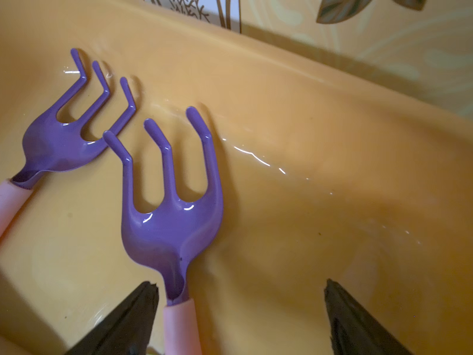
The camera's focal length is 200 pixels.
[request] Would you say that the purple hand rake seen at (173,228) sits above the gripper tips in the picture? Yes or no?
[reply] Yes.
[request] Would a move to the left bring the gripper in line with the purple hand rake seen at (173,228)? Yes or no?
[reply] yes
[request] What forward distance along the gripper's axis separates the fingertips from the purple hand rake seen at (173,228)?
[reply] 0.047 m more.
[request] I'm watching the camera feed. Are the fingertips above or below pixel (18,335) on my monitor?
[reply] The fingertips appear above pixel (18,335) in the camera image.
